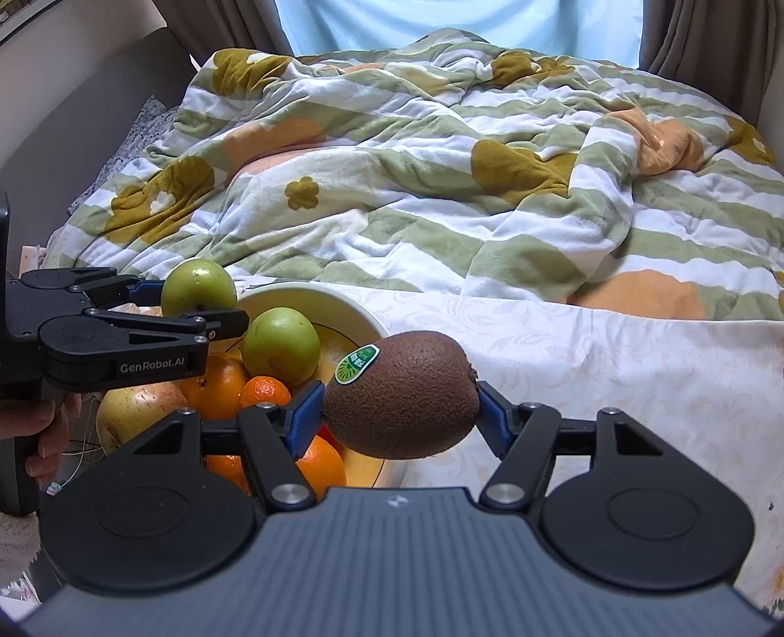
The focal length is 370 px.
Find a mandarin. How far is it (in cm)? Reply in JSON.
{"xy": [264, 392], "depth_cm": 19.3}
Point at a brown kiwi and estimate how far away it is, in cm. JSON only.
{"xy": [402, 397], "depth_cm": 11.1}
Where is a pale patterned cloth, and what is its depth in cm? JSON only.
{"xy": [612, 373], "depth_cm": 20.5}
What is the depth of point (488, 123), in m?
0.668
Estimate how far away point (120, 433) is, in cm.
14.8
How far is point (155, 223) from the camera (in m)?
0.705
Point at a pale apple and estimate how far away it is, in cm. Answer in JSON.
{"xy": [134, 414], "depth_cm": 15.6}
